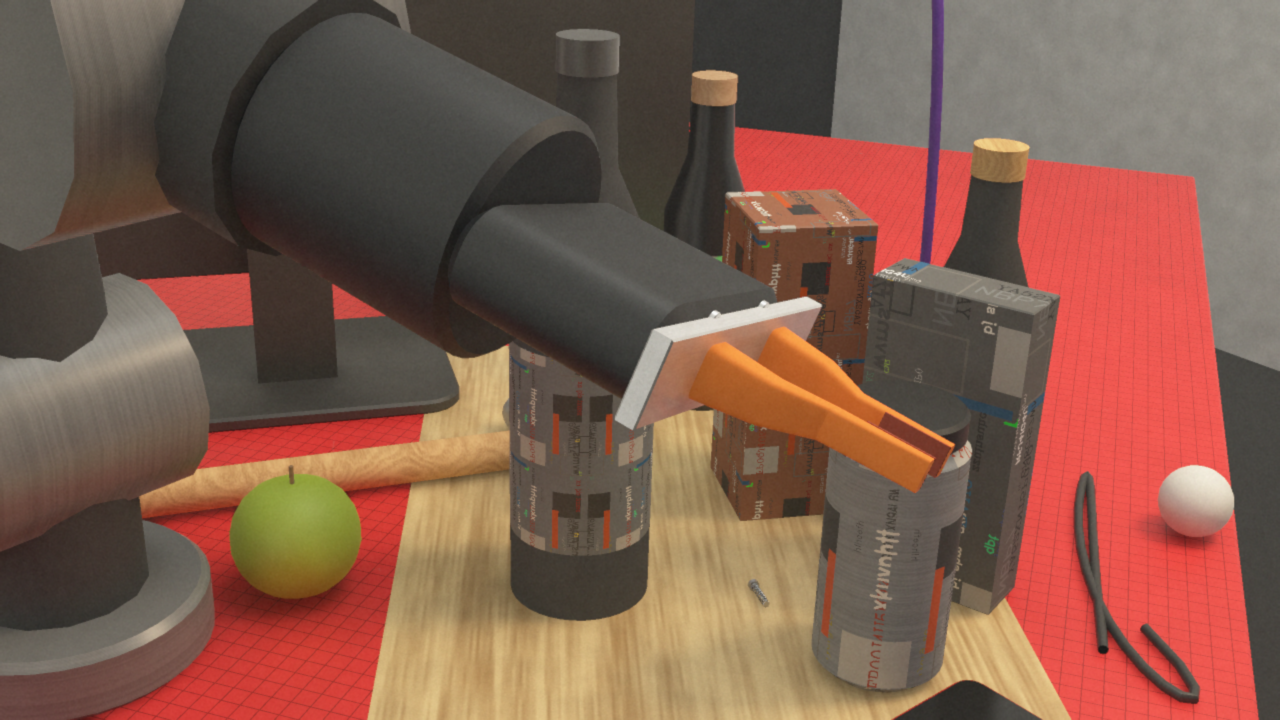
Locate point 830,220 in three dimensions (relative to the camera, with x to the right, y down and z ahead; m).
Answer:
(0.107, -0.079, 0.791)

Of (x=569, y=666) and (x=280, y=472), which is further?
(x=280, y=472)

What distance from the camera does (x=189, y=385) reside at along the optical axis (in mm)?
665

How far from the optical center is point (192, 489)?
0.823 meters

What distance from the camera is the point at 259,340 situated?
3.195 ft

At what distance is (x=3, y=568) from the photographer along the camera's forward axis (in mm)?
650

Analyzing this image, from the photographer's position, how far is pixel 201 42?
383mm

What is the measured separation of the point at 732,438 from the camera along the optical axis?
0.853m

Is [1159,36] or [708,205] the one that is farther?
[1159,36]

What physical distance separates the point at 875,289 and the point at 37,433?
0.414 meters

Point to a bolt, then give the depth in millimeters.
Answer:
(758, 592), 766 millimeters

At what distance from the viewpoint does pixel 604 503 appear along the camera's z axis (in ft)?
2.359

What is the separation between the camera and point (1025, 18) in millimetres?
3509

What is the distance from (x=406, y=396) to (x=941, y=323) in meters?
0.407

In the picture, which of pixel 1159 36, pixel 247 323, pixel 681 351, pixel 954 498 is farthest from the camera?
pixel 1159 36

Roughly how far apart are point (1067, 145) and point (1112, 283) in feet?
7.733

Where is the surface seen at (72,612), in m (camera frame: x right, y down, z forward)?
(-0.269, 0.120, 0.664)

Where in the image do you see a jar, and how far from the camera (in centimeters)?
[891,554], 65.7 centimeters

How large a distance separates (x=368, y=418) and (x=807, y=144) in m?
0.888
